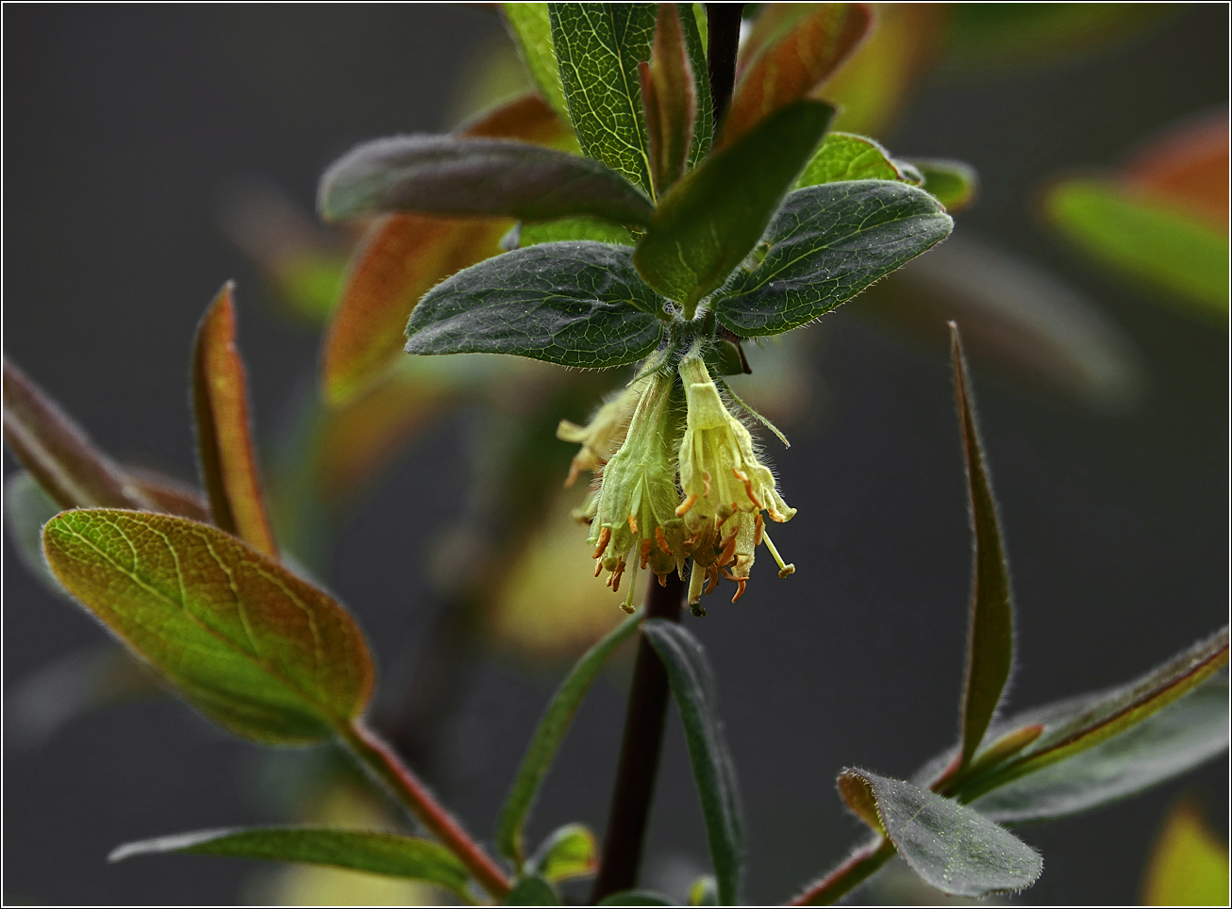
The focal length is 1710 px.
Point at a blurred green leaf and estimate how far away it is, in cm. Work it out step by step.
Pixel: (983, 578)
Edge pixels: (957, 326), (969, 763)
Span in pixels = √((969 - 957)² + (763 - 326)²) = 437 px
Real span ≈ 2.7 cm
Distance = focal length × real span / span in pixels = 1710 × 2.7 / 437 = 10.6 cm
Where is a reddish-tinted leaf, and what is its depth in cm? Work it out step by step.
Pixel: (216, 622)
Edge pixels: (48, 521), (361, 711)
Span in pixels = √((361 - 48)² + (711 - 521)²) = 366 px
Real span ≈ 2.3 cm
Distance = focal length × real span / span in pixels = 1710 × 2.3 / 366 = 10.7 cm
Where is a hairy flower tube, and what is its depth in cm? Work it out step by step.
Pixel: (724, 490)
Edge pixels: (693, 353), (738, 599)
Span in pixels = √((738 - 693)² + (599 - 353)²) = 250 px
Real span ≈ 1.4 cm
Distance = focal length × real span / span in pixels = 1710 × 1.4 / 250 = 9.6 cm
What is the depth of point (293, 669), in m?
0.113
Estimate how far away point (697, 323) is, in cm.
9.3
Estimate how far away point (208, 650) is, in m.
0.111
